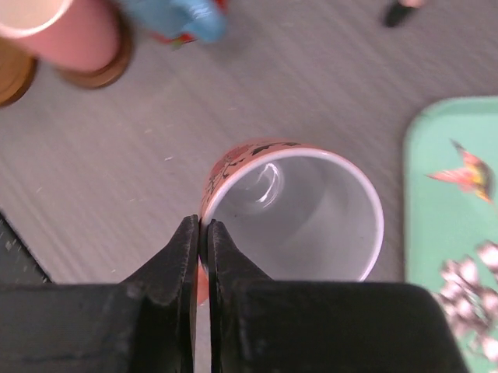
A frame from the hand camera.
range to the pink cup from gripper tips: 19.5 cm.
